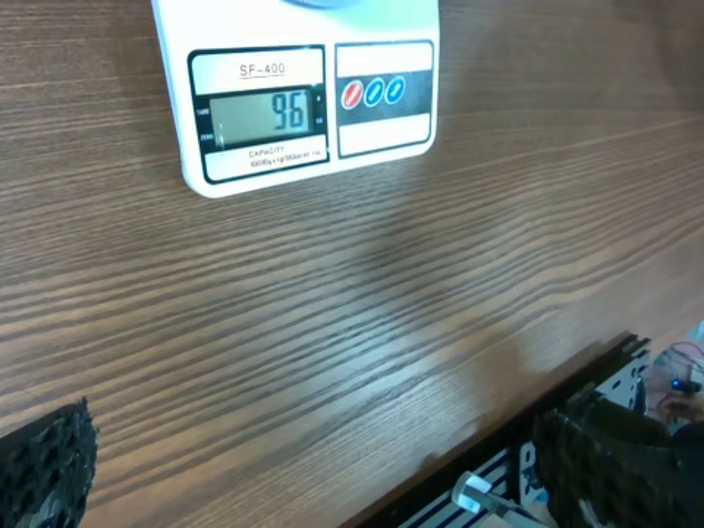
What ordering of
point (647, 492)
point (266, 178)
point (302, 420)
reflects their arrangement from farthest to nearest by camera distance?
point (302, 420)
point (266, 178)
point (647, 492)

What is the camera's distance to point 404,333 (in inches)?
12.63

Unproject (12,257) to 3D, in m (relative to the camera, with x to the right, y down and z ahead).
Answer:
(-0.134, -0.003, 0.180)

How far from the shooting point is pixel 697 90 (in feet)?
1.702

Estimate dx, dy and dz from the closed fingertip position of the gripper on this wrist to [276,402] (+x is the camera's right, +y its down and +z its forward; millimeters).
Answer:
(-37, 45, 174)

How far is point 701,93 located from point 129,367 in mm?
614

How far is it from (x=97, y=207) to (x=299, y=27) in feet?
0.388

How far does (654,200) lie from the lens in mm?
508

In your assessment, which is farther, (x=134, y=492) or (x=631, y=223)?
(x=631, y=223)

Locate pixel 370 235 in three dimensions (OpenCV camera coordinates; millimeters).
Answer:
(11, -17, 287)

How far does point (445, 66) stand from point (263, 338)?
0.650 ft

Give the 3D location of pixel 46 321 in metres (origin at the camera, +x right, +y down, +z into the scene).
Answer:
(-0.128, 0.024, 0.191)

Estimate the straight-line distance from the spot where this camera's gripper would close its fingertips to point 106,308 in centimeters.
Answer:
15.1

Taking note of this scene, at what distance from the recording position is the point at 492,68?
324mm

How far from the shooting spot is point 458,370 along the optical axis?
36.3cm

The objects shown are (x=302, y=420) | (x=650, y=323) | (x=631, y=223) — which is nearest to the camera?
(x=302, y=420)

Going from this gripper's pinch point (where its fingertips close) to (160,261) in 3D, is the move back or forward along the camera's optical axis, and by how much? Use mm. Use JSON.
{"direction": "forward", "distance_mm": 120}

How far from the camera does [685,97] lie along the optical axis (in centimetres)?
50.6

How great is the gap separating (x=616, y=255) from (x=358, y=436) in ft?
1.081

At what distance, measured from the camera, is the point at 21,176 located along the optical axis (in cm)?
17.7

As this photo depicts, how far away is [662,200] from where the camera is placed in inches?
20.38

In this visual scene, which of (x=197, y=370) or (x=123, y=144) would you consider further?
(x=197, y=370)

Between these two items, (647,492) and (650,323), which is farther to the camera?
(650,323)

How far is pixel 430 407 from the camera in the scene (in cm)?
35.2

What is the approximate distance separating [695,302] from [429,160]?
532mm

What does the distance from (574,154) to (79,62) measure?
0.364 metres

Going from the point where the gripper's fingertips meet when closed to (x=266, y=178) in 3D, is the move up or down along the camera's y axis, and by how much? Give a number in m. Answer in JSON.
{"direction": "up", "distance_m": 0.074}
